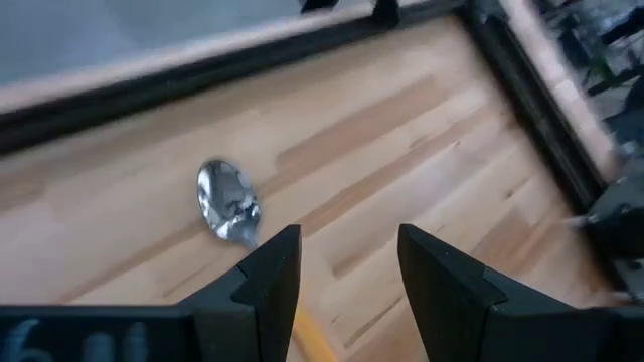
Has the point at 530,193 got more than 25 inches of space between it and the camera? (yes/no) No
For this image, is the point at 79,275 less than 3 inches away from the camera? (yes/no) No
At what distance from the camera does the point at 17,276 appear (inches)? 7 inches from the camera.
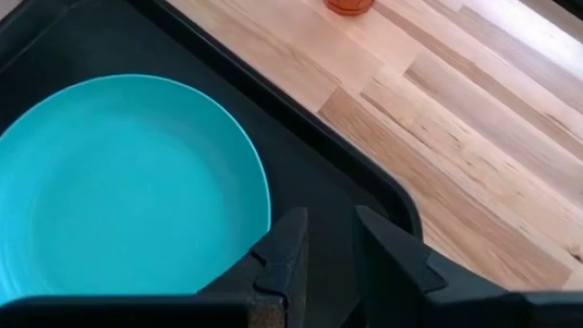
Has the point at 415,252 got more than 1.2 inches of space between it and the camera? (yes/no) Yes
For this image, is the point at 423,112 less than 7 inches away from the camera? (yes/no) No
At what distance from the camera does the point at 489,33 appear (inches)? 15 inches from the camera.
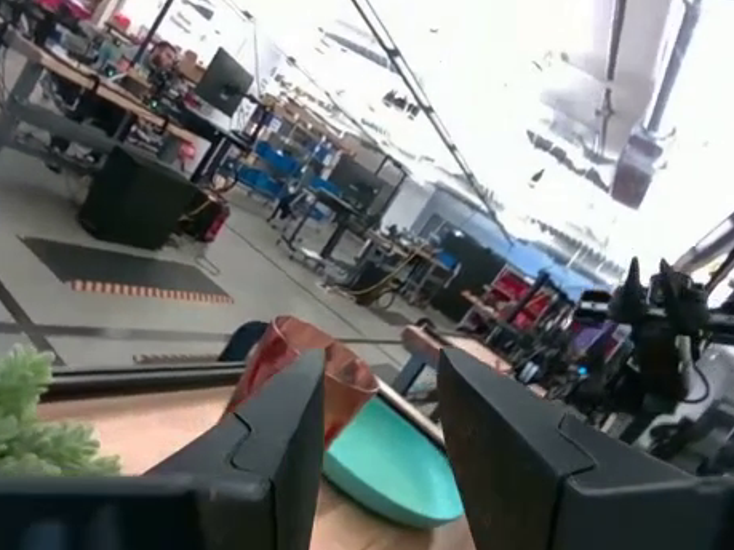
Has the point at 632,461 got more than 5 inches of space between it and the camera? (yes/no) No
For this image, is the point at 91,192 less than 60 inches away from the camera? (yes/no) No
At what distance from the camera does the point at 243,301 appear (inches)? 154 inches from the camera.
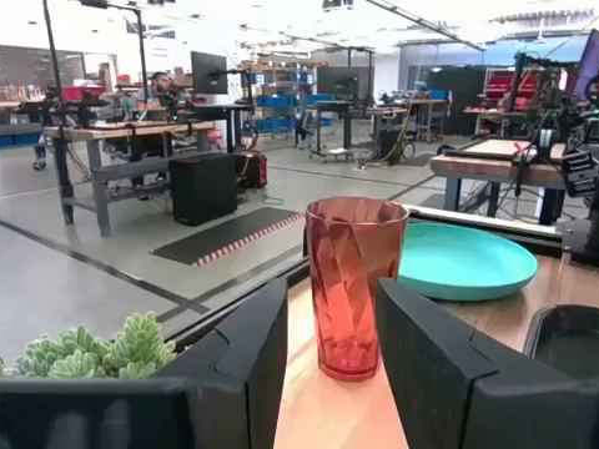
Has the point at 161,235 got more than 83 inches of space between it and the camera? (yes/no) Yes
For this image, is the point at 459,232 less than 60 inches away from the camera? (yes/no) Yes
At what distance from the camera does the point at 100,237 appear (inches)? 129 inches from the camera.
